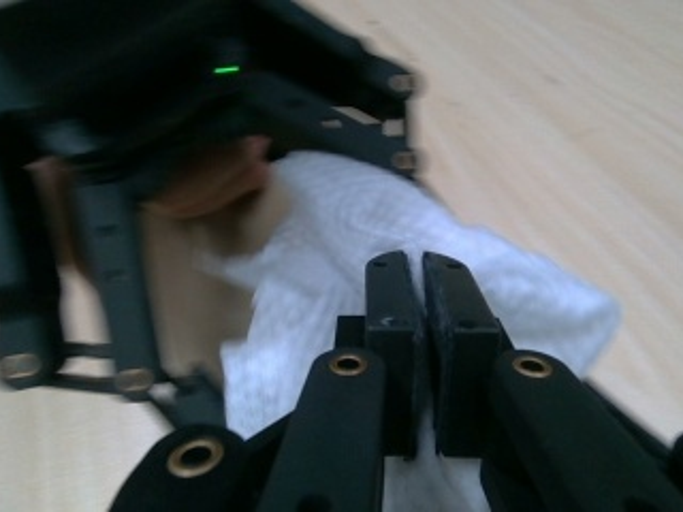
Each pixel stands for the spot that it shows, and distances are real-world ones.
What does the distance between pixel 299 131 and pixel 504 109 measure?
0.498ft

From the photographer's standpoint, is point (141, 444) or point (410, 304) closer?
point (410, 304)

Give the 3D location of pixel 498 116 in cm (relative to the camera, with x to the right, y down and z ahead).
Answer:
(7.9, -7.0, 22.9)

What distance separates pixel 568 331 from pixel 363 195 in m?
0.054

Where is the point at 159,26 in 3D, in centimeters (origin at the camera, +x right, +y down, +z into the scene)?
(-3.9, -4.9, 10.0)

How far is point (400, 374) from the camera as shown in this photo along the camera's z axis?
7.3cm

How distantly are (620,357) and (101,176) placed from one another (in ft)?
0.525

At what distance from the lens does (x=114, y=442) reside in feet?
0.476

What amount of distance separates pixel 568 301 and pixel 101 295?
0.100m

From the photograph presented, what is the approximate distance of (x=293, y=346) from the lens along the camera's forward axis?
100 mm

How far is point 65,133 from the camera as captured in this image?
10.1 cm

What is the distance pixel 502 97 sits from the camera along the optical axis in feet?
0.781

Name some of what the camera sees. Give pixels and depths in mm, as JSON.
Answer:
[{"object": "white wipe", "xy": [342, 278], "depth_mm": 106}]

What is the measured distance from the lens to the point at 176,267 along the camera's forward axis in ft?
0.608

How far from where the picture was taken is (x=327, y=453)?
0.052 m

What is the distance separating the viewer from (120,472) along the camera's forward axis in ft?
0.458

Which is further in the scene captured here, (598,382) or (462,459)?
(598,382)

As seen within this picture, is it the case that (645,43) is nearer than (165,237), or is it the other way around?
(165,237)
